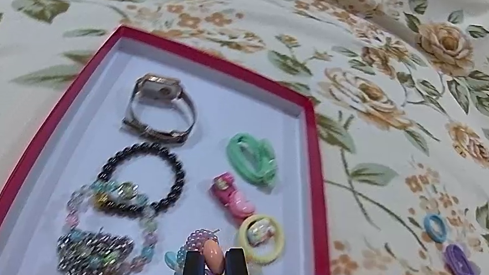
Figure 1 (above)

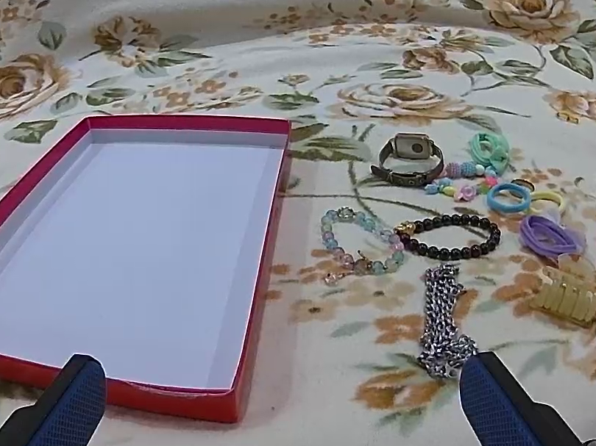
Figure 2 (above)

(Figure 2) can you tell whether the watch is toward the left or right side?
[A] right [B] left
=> A
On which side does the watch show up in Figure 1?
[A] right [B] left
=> B
